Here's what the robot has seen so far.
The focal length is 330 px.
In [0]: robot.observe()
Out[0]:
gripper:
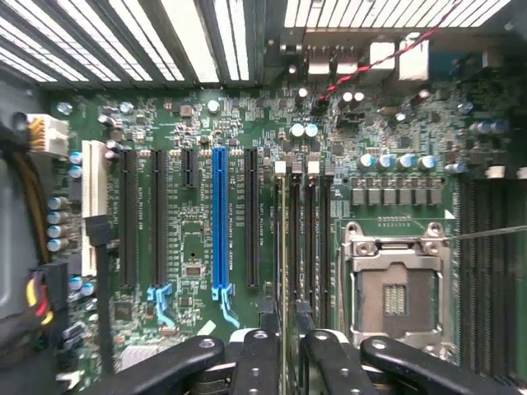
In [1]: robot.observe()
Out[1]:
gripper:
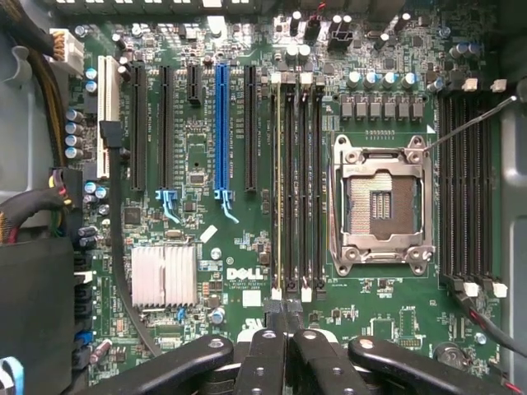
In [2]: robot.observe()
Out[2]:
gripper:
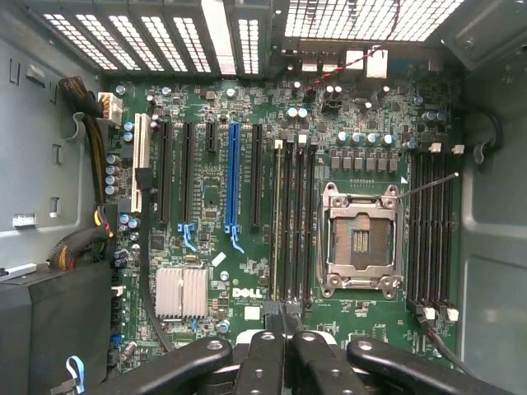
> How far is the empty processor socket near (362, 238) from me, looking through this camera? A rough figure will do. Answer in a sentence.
The distance from the camera to the empty processor socket near (362, 238) is 29 cm.
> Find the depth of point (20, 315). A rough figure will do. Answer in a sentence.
The distance from the camera to point (20, 315) is 17 cm.
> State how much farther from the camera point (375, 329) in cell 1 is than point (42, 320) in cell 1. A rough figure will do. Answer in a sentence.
The additional distance from the camera to point (375, 329) in cell 1, beyond point (42, 320) in cell 1, is 5 cm.
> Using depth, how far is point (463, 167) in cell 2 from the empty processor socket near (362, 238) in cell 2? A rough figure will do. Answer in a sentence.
The distance separating point (463, 167) in cell 2 and the empty processor socket near (362, 238) in cell 2 is roughly 12 cm.
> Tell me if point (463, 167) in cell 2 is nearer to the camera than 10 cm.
no
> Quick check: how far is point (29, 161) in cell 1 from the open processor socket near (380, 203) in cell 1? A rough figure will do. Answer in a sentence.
As the crow flies, point (29, 161) in cell 1 to the open processor socket near (380, 203) in cell 1 is 24 cm.
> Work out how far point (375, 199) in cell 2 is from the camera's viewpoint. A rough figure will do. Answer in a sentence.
The depth of point (375, 199) in cell 2 is 29 cm.
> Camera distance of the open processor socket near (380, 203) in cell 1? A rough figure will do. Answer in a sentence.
The photo places the open processor socket near (380, 203) in cell 1 at a depth of 24 cm.
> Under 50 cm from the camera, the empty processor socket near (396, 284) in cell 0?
yes
